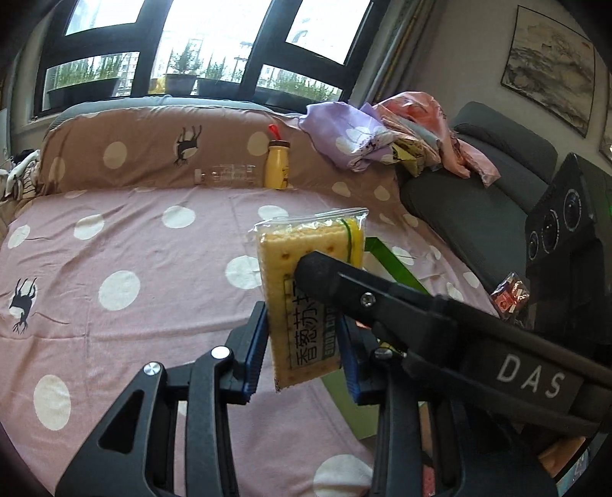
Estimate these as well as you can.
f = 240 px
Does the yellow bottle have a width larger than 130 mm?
No.

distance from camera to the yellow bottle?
Approximately 620 mm.

